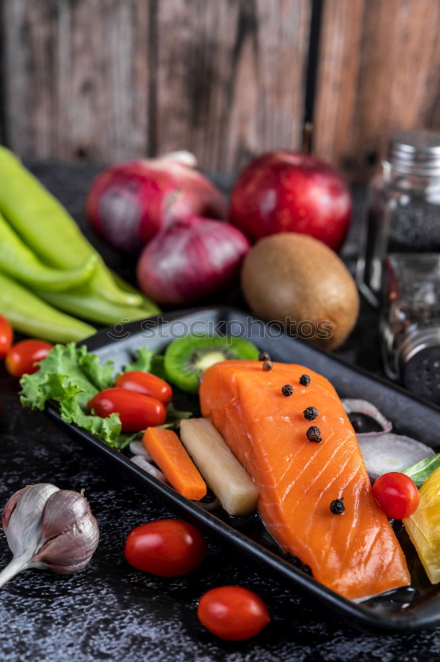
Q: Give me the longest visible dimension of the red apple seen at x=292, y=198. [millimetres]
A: Best guess, 70 mm.
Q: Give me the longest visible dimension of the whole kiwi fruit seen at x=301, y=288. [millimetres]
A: Best guess, 67 mm.
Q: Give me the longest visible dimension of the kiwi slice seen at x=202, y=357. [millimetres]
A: Best guess, 45 mm.
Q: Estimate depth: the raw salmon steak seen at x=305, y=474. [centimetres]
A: Looks like 45.7 cm.
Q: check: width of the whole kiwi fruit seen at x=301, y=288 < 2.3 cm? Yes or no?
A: no
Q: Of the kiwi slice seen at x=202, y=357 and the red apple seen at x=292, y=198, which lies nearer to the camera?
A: The kiwi slice is closest.
